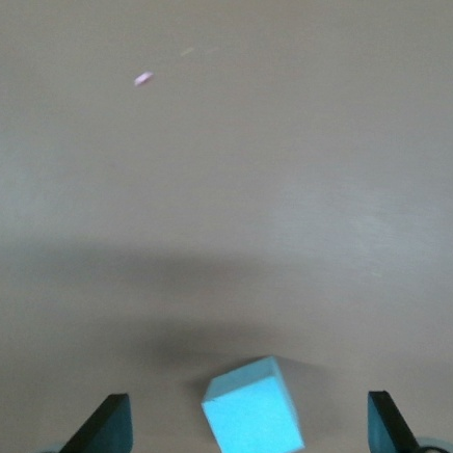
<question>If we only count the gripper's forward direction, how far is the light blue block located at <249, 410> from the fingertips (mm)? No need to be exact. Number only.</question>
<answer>123</answer>
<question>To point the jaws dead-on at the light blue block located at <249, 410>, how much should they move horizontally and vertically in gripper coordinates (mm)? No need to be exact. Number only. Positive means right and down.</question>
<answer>[-8, 72]</answer>
